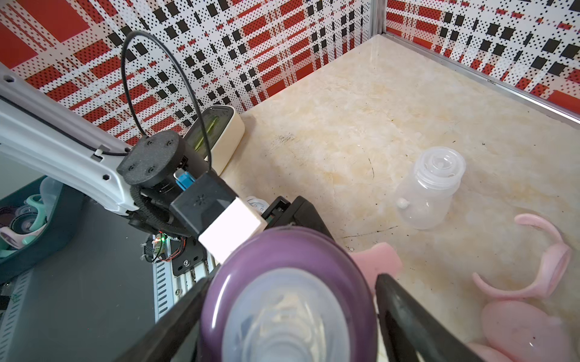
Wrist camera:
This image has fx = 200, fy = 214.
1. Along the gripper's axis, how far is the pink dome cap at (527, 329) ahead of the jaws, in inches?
Still 2.9 in.
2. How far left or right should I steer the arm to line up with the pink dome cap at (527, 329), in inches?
It's 10.5 in to the right.
